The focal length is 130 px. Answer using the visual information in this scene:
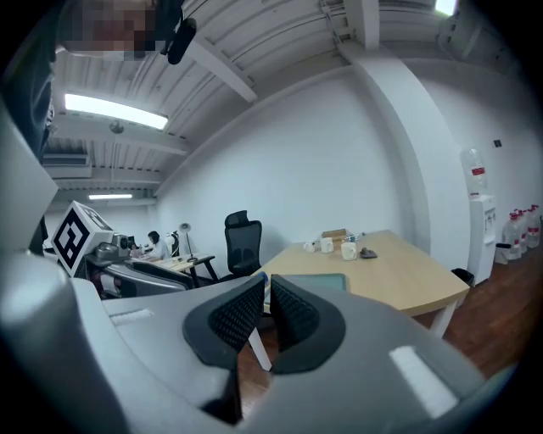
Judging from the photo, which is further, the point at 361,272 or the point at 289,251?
the point at 289,251

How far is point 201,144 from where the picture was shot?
6.762 ft

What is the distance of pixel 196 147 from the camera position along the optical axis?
212.4 cm

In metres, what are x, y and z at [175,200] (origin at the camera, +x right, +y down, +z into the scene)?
(-2.225, -0.334, 2.533)

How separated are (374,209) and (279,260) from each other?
1010 mm

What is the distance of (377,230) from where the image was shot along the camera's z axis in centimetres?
101.8

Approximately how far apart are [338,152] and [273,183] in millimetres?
792

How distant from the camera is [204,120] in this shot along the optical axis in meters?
2.009

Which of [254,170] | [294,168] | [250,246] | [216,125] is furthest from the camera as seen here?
[216,125]

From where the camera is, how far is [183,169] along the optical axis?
2.351m

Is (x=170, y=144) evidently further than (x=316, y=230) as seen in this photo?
Yes

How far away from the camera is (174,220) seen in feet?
8.467

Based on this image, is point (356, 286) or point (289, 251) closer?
point (356, 286)

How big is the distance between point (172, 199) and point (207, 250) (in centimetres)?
167.7

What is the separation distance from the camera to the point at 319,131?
3.974ft

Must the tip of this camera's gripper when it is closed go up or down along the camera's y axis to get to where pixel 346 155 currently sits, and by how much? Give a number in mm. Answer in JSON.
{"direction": "up", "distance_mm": 652}

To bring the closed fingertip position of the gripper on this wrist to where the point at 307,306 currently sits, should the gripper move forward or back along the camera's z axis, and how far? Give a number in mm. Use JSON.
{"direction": "back", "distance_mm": 40}

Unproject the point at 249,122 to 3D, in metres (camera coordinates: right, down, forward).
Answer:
(-0.314, -1.332, 1.591)

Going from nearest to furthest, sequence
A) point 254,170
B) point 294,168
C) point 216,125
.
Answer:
point 294,168 → point 254,170 → point 216,125

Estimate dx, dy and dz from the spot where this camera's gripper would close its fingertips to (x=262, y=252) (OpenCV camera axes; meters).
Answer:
(-0.107, 0.412, 1.445)

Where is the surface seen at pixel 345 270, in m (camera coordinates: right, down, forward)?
(0.393, 0.298, 0.593)

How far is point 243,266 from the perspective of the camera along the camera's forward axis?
37.64 inches

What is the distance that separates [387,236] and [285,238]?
1000 millimetres

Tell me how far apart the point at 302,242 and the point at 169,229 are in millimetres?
3234

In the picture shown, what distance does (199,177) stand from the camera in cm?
208.7

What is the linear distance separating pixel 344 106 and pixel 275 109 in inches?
33.86

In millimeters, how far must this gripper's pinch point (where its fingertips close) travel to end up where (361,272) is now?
657
